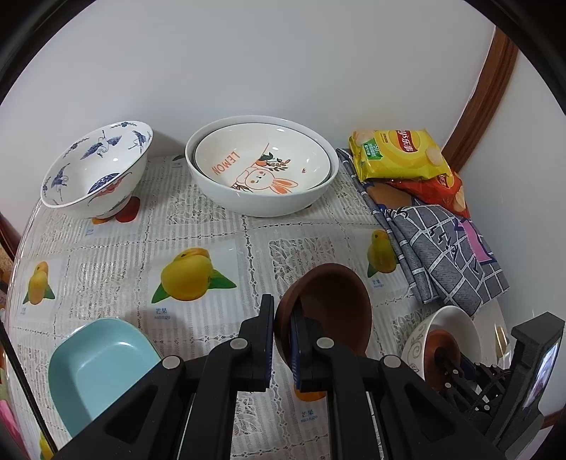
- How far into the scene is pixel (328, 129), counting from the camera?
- Approximately 0.363 metres.
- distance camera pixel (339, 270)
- Approximately 0.125 metres.
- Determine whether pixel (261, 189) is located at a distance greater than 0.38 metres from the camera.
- No.
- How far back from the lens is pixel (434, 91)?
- Approximately 0.293 metres.
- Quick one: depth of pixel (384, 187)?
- Approximately 0.351 metres.
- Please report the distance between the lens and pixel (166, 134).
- Approximately 0.290 metres.
